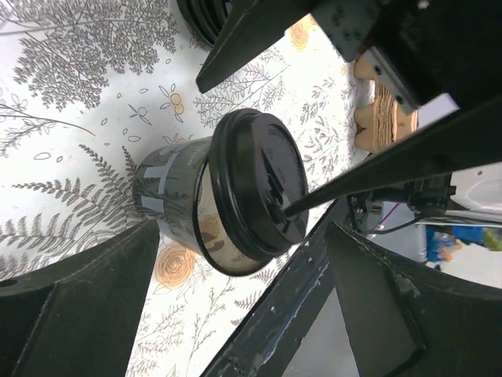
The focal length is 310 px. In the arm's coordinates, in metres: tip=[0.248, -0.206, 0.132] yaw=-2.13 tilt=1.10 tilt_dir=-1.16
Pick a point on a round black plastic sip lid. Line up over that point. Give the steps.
Round black plastic sip lid: at (259, 177)
Where the gripper would land: (242, 228)
Error right in the image ≈ 0.005 m
Error up in the image ≈ 0.024 m
Image right, in the arm's axes = (cos(yaw), sin(yaw)) = (cos(-2.13), sin(-2.13)) = (-0.531, -0.848)
Image up, in the arm's axes = (-sin(yaw), cos(yaw)) = (0.848, -0.531)
Move = error right · image right + error up · image up = 0.005 · (-0.531, -0.848) + 0.024 · (0.848, -0.531) = (0.018, -0.017) m
New position = tip + move = (0.248, -0.206) + (0.018, -0.017) = (0.266, -0.223) m
Length of the move = √(0.018² + (-0.017)²) = 0.025 m
Lined up before the move (within 0.02 m)? 0.025 ≥ 0.02, so no
